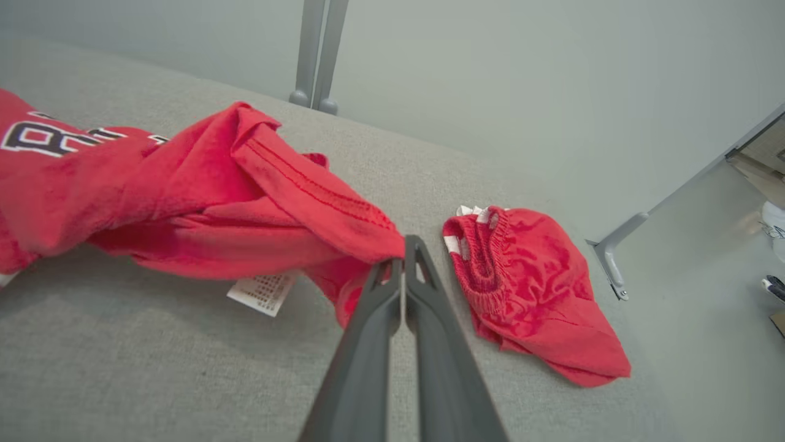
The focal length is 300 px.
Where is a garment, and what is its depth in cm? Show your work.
Location: (522, 269)
Edges: (492, 206), (564, 375)
Span in pixels = sqrt((564 - 492)^2 + (375 - 206)^2) = 184 px
Real span ≈ 16.0 cm
Distance from the camera = focal length * real span / span in pixels = 300 * 16.0 / 184 = 26.1 cm
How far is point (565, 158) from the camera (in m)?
0.79
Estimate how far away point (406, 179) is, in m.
0.36
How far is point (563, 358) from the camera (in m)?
0.24
